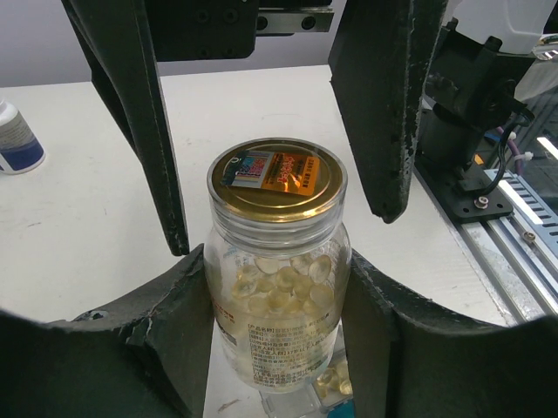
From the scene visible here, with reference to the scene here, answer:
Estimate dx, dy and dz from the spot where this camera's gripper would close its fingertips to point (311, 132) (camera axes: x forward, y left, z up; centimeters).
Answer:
(29.9, -4.2, 12.3)

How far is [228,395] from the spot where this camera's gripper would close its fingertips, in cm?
15.0

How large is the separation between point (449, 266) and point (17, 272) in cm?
39.4

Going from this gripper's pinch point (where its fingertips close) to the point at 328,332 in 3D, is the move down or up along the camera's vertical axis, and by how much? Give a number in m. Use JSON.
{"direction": "down", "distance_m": 0.023}

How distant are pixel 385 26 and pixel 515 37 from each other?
264 mm

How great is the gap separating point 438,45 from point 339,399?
0.322 m

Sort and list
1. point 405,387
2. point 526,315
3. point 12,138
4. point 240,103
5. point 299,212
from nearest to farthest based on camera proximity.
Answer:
point 405,387, point 299,212, point 526,315, point 12,138, point 240,103

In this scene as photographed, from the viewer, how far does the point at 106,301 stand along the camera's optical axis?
28.8 cm

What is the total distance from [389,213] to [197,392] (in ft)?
0.276

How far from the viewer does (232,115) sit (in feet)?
1.546

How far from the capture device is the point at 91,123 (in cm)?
45.5

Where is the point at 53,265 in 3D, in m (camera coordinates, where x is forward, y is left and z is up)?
(0.310, 0.207, -0.048)

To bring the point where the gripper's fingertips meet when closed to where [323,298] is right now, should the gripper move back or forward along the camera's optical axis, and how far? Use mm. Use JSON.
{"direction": "back", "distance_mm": 42}

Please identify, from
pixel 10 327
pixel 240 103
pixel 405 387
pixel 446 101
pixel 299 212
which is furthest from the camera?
pixel 240 103

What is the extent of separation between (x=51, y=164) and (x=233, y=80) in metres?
0.281

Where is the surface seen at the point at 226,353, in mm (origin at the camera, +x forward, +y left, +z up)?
(131, 20, -54)

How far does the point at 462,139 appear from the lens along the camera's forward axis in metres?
0.361

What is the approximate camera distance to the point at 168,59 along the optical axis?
0.131 metres

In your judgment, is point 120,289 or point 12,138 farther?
point 12,138

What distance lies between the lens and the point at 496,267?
319 millimetres

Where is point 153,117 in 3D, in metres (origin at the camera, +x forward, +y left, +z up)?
(0.081, 0.030, 0.023)

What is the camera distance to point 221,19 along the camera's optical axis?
120 mm

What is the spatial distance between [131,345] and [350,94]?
101mm

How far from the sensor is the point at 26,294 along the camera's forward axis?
0.953ft

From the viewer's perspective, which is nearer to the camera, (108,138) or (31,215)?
(31,215)

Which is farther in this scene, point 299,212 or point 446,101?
point 446,101

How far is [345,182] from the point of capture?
94 mm
